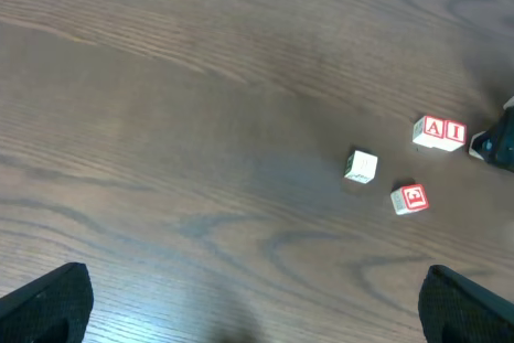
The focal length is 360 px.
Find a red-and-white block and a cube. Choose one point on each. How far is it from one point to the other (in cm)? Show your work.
Red-and-white block: at (438, 132), depth ≈ 48.0 cm
Cube: at (362, 165), depth ≈ 45.3 cm
Difference in the image plane ≈ 12.0 cm
Depth difference = 48.0 - 45.3 = 2.7 cm
Straight-line distance = √(difference in the image plane² + depth difference²) = √(12.0² + 2.7²) = 12.3 cm
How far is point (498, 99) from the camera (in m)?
0.55
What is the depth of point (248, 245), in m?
0.44
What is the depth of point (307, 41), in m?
0.55
